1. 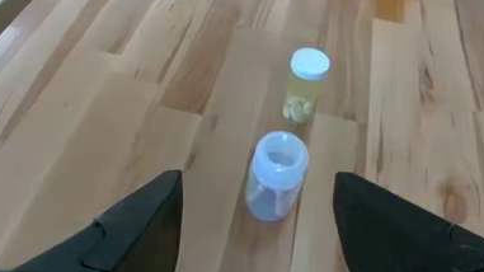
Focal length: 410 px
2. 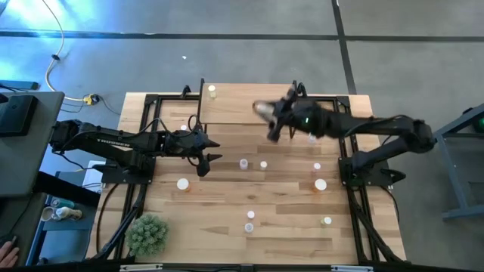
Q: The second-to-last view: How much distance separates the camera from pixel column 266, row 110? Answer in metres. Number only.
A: 0.342
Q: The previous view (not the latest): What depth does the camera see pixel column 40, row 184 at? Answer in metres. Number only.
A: 0.285
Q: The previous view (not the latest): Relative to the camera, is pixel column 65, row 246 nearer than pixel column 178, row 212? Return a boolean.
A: True
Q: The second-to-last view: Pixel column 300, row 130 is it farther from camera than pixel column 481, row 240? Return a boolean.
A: True
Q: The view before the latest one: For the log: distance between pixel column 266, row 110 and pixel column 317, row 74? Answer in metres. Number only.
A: 0.067
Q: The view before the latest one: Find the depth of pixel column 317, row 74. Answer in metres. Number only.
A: 0.288
